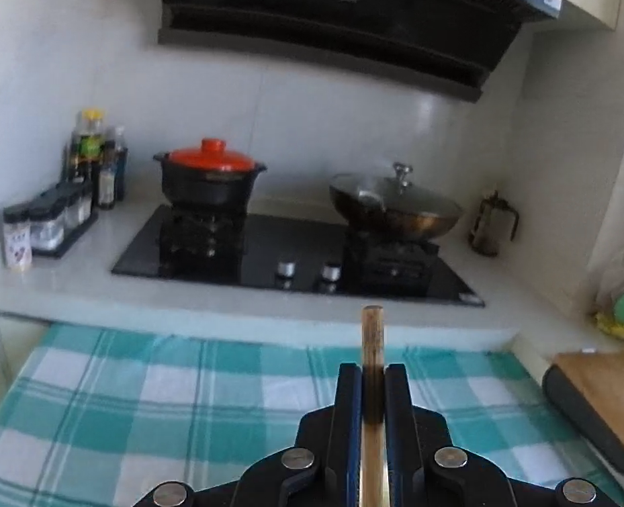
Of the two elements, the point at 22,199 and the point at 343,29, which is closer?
the point at 22,199

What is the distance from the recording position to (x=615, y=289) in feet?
2.490

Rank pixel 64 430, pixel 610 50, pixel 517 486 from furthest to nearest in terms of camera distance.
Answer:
pixel 610 50 → pixel 64 430 → pixel 517 486

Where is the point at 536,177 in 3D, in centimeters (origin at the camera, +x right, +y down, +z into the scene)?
(62.2, -22.1, 103.1)

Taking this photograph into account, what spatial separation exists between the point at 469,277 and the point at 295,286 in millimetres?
465

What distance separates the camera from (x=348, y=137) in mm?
1139

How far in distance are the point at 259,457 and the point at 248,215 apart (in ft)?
2.451

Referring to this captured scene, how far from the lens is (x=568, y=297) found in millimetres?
865

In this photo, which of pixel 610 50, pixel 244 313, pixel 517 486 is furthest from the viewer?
pixel 610 50

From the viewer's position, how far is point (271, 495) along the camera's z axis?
68 mm

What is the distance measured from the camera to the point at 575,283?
33.22 inches

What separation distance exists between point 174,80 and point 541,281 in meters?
1.119

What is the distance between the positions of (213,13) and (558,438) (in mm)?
1134

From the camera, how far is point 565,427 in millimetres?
552

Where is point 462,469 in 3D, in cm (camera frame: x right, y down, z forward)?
(3.0, 4.4, 7.2)

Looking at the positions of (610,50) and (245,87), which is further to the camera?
(245,87)

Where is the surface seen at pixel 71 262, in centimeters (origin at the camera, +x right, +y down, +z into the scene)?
(-46.3, 1.2, 70.0)

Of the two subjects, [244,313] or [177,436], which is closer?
[177,436]

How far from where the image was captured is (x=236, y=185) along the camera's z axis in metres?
0.835

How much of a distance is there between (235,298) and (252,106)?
60.8 centimetres

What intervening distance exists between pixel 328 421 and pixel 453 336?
682mm

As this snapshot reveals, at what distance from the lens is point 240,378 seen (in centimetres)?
58.6

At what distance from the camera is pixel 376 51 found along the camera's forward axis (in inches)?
38.37
